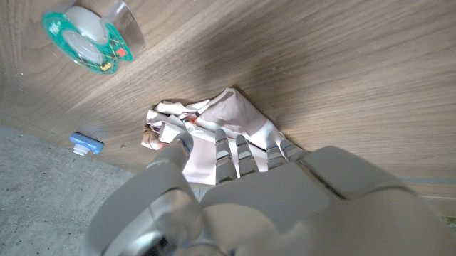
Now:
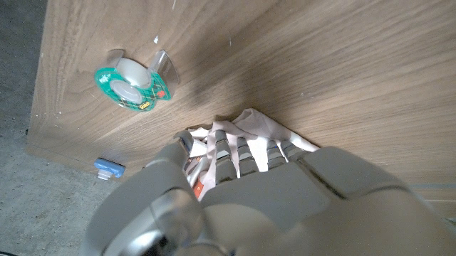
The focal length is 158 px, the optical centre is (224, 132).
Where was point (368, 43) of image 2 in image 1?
[338, 10]
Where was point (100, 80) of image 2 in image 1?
[51, 29]
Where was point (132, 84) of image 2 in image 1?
[87, 38]
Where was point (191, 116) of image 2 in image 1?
[163, 87]
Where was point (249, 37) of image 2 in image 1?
out of view
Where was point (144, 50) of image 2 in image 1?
[102, 0]
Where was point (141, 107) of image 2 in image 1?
[103, 68]
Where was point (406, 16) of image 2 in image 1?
out of view
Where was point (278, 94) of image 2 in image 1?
[250, 67]
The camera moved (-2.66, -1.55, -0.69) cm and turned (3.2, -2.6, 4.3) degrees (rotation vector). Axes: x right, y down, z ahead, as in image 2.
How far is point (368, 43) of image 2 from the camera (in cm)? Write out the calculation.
Match in image 1: (338, 10)
Lens distortion: small, but non-square pixels can throw off triangulation
Depth by eye ≈ 10.9 cm
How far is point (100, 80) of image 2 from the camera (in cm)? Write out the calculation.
Match in image 1: (51, 29)
Lens distortion: small, but non-square pixels can throw off triangulation
Depth by eye ≈ 14.9 cm
